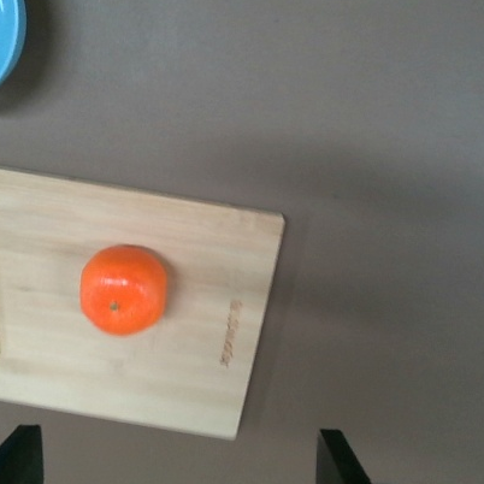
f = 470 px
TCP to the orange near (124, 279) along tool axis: 8.3 in
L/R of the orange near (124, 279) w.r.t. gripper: left
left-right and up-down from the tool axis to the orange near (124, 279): left by 2.3 in / up by 1.7 in
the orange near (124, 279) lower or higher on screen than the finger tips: higher
